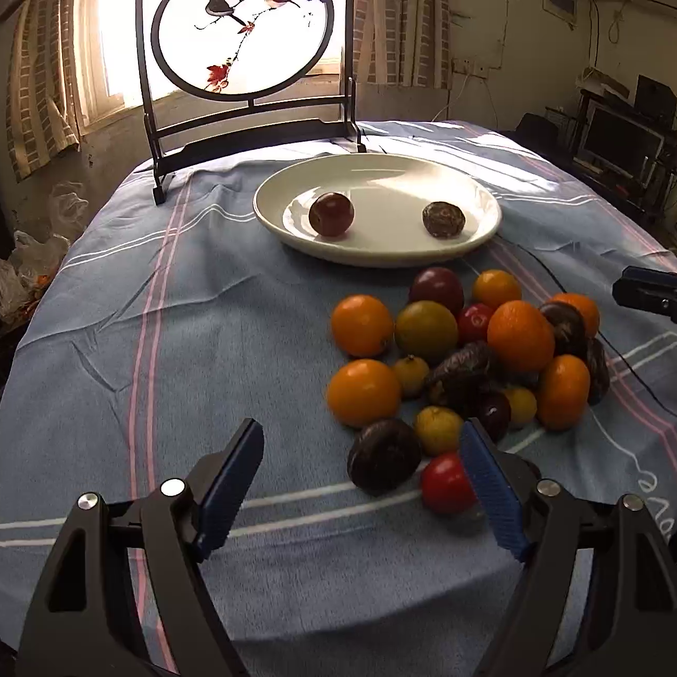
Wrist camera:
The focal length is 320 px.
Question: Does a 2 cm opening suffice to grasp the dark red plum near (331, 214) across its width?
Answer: No

